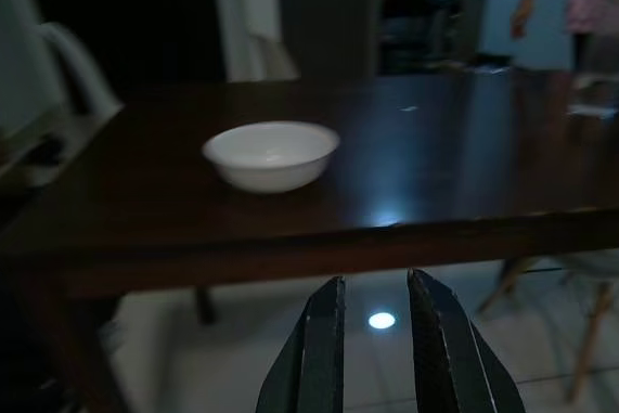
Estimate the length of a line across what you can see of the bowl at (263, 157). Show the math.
True span ≈ 14.1 cm
Edges: (206, 157), (329, 157)
Apparent span = 329 - 206 = 123 px
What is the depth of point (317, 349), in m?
0.080
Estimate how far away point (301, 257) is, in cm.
45.4
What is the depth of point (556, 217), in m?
0.474
